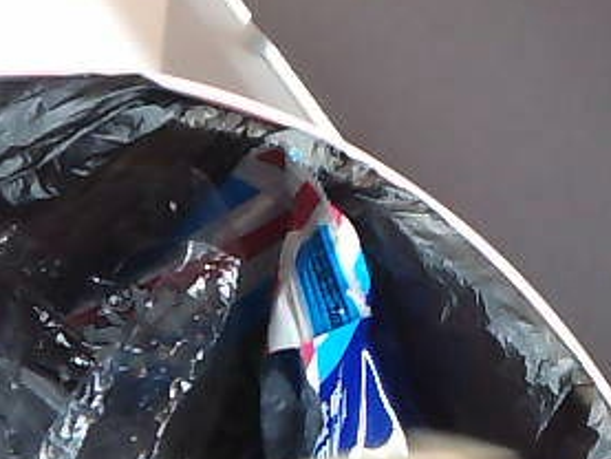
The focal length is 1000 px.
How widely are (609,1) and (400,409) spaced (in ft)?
1.021

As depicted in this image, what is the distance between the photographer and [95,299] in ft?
0.865

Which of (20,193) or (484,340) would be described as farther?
(484,340)

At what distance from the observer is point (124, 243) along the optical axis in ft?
0.862

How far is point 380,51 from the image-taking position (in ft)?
2.065

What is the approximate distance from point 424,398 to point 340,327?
85 millimetres

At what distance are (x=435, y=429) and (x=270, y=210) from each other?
7.7 centimetres

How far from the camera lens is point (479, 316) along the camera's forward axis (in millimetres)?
266

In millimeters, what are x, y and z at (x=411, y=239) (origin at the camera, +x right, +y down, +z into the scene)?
(29, 3, 271)

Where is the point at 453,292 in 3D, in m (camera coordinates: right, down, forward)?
(0.040, 0.017, 0.268)

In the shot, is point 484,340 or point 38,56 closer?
point 484,340

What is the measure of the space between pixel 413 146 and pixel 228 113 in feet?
1.239

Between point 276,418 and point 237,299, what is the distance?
4.4 cm

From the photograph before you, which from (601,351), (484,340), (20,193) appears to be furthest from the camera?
(601,351)

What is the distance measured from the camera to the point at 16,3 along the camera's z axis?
0.642 meters

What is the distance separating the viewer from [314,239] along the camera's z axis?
0.217m

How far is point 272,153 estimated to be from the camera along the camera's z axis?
0.260 m

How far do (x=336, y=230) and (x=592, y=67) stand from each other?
0.350 m

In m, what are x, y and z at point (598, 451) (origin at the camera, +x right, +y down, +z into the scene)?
(0.075, 0.057, 0.254)

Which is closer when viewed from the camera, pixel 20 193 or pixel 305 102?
pixel 20 193

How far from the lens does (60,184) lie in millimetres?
240

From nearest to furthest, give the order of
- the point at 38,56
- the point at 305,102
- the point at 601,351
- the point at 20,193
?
the point at 20,193 → the point at 601,351 → the point at 38,56 → the point at 305,102

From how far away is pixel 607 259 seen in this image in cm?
54.6
